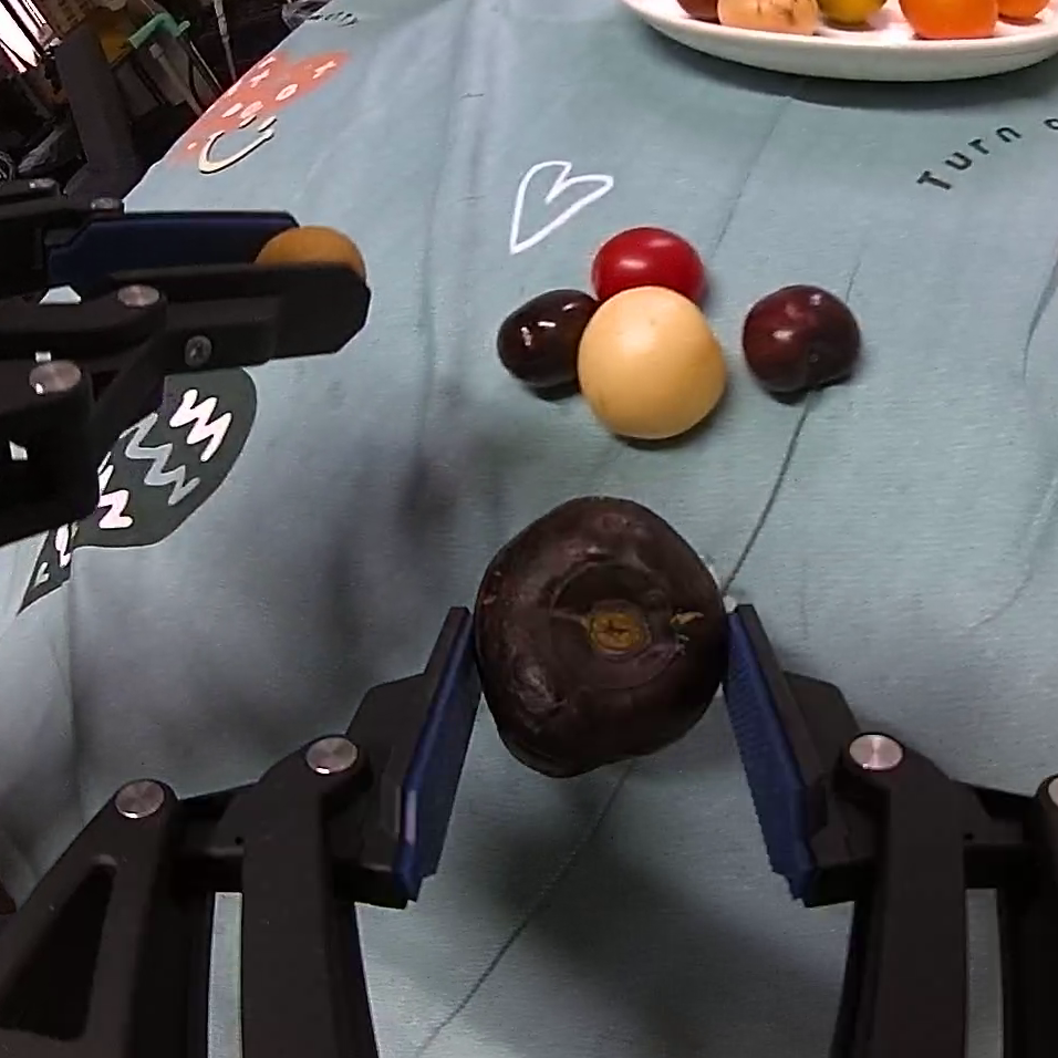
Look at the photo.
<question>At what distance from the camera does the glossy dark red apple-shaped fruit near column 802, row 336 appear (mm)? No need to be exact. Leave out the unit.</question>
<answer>165</answer>
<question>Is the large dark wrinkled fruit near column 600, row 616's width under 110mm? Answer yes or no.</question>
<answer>yes</answer>
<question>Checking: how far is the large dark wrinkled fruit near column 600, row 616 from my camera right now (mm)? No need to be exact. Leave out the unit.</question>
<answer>109</answer>
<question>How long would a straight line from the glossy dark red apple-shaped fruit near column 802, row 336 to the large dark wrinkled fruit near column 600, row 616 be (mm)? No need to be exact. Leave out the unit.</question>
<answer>94</answer>
